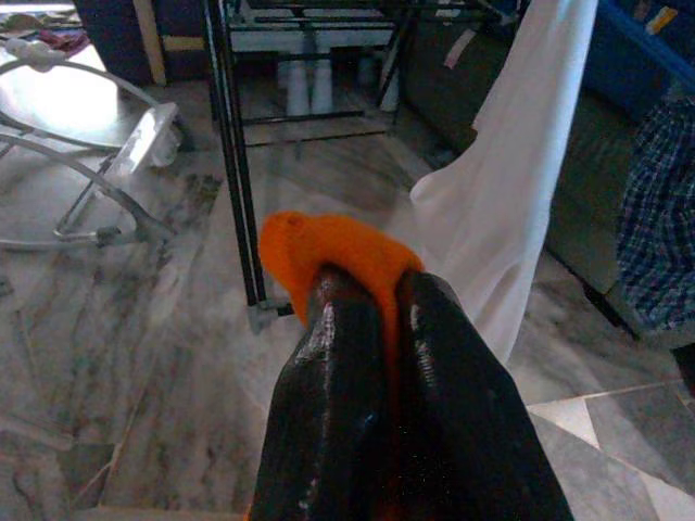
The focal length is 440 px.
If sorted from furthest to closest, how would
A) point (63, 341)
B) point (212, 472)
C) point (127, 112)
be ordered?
point (127, 112)
point (63, 341)
point (212, 472)

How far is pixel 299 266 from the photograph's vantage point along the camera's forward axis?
0.092m

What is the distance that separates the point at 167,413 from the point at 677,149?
81.5 centimetres

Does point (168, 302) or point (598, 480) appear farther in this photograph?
point (168, 302)

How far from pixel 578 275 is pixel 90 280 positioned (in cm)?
108.2

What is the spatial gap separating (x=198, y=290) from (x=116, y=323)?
16.1cm

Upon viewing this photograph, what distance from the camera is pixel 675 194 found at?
0.504 meters

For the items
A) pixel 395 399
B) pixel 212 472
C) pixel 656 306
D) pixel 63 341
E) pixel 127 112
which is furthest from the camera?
pixel 127 112

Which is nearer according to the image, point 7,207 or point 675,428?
point 675,428

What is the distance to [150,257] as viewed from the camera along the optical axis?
0.952 metres

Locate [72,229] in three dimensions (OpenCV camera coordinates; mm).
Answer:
(-619, -65, 973)

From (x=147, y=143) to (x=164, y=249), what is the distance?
232mm

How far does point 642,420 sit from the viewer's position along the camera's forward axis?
0.828 m

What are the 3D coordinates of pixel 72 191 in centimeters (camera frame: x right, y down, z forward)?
(-67.9, -16.4, 106.8)

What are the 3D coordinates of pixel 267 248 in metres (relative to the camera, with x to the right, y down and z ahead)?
(-0.019, -0.002, 0.099)

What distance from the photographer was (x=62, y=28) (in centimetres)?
163.8

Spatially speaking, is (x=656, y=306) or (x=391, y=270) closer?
(x=391, y=270)

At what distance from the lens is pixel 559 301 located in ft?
3.319

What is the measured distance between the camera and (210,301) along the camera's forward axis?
0.894 m

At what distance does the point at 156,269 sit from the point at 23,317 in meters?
0.248

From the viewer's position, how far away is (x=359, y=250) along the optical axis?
83 mm

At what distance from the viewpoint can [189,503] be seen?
643mm

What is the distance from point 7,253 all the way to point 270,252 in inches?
42.48
